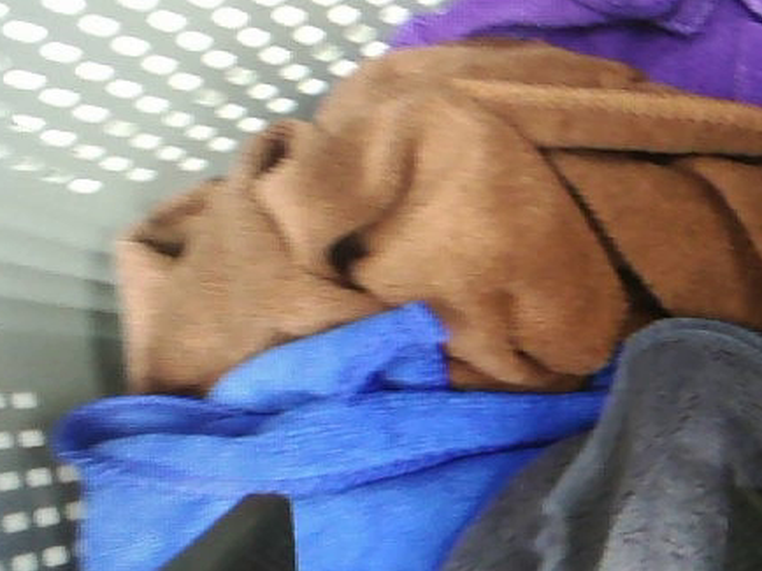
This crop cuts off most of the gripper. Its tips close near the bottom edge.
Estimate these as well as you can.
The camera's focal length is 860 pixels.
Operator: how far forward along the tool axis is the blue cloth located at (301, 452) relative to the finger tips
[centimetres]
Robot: 6.8
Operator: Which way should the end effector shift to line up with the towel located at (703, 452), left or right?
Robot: right
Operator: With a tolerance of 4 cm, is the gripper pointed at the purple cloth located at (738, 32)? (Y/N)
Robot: N
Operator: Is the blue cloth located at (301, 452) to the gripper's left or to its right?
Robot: left
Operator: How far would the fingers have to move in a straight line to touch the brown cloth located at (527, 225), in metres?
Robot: 0.083
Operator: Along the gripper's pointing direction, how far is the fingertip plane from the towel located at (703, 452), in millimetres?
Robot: 74
